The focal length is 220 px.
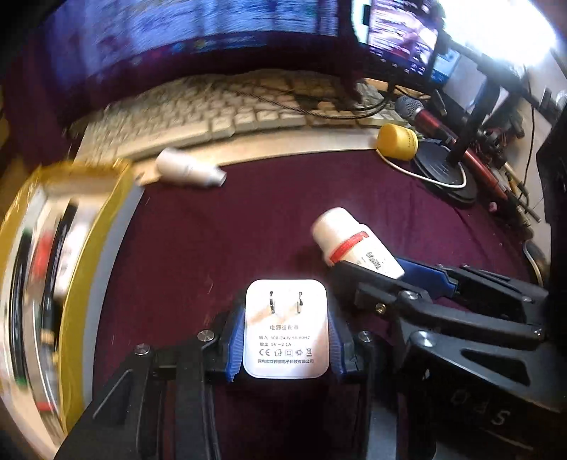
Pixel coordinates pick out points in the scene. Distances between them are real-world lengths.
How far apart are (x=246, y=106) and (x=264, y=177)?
100mm

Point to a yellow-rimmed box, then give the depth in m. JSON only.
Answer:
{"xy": [99, 248], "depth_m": 0.113}

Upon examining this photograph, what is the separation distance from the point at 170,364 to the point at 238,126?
21.8cm

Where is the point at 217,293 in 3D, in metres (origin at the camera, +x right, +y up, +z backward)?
(-0.047, -0.038, -0.144)

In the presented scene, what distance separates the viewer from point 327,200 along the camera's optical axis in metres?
0.192

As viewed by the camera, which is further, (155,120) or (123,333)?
(155,120)

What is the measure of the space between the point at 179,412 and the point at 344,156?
24.8 cm

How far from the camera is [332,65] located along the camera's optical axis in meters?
0.200

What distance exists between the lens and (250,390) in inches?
4.38

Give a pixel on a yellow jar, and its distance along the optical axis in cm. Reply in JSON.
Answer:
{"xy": [397, 142], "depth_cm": 19.3}

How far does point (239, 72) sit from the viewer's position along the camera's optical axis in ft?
0.699

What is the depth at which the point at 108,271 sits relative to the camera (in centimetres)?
12.2

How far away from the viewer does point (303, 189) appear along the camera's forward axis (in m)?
0.196

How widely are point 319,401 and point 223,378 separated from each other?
0.083 metres

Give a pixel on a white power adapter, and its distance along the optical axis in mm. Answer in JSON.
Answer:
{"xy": [285, 340], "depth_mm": 92}

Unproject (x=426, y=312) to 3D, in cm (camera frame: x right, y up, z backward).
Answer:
(5.3, -2.8, -6.6)

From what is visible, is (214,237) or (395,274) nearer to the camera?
(395,274)

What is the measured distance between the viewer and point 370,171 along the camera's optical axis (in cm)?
21.3

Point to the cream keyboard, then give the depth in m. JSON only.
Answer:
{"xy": [213, 117], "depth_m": 0.206}

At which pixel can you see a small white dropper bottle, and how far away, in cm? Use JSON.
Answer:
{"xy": [188, 170], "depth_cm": 17.4}

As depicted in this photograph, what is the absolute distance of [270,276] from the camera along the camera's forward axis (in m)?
0.153

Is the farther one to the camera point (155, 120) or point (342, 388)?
point (155, 120)
